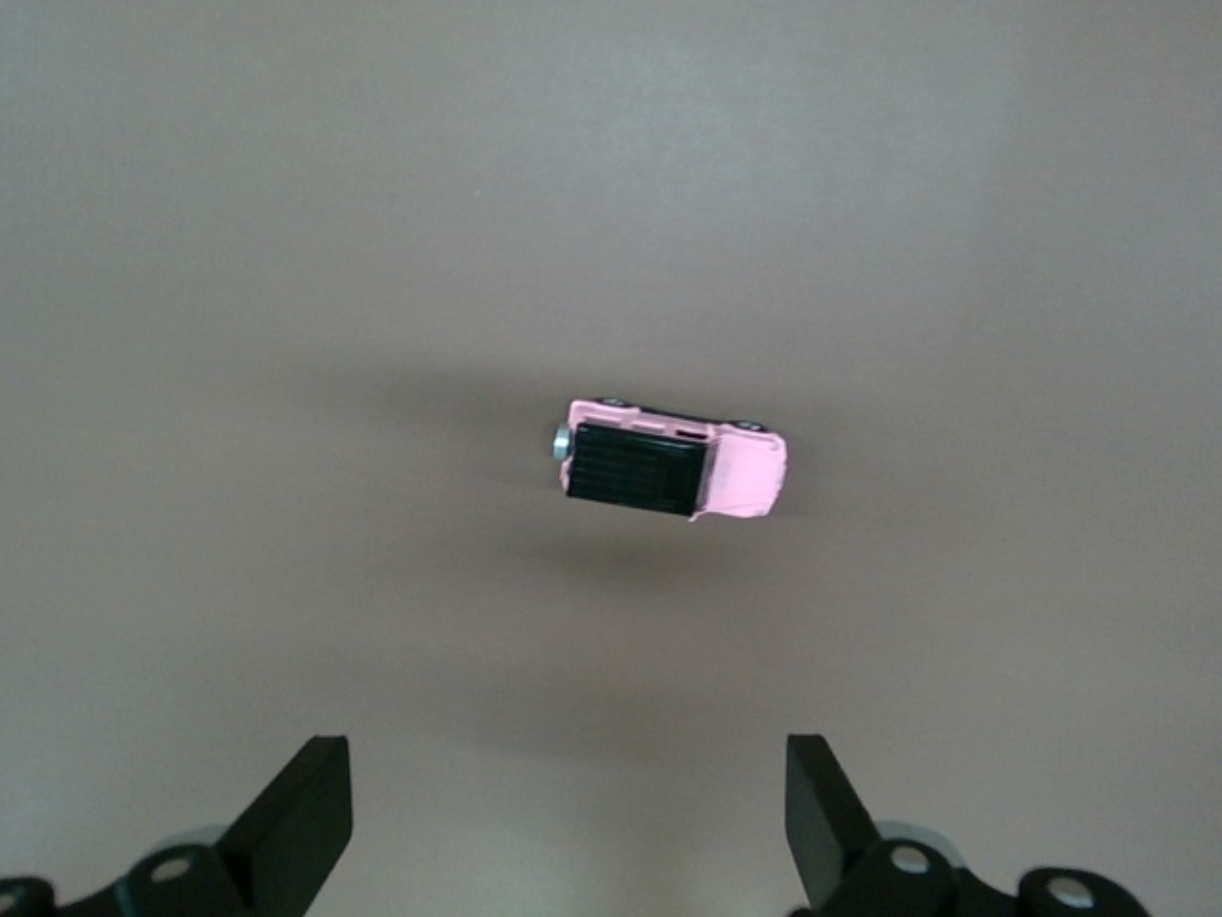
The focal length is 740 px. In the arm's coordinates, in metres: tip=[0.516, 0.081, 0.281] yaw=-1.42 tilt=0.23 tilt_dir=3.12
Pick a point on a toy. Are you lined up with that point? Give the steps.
Toy: at (634, 457)
Where the gripper would land: (614, 444)
Gap right in the image ≈ 0.011 m
Gap up in the image ≈ -0.008 m
Image right, in the arm's axes = (cos(yaw), sin(yaw)) = (cos(-1.42), sin(-1.42)) = (0.150, -0.989)
Image up, in the arm's axes = (-sin(yaw), cos(yaw)) = (0.989, 0.150)
Move = gap right * image right + gap up * image up = 0.011 * (0.150, -0.989) + (-0.008) * (0.989, 0.150) = (-0.006, -0.012) m
Target = tip + move = (0.516, 0.081) + (-0.006, -0.012) = (0.510, 0.069) m
Length of the move = sqrt((-0.006)^2 + (-0.012)^2) = 0.013 m
Lined up (within 0.02 m)? 0.013 < 0.02, so yes
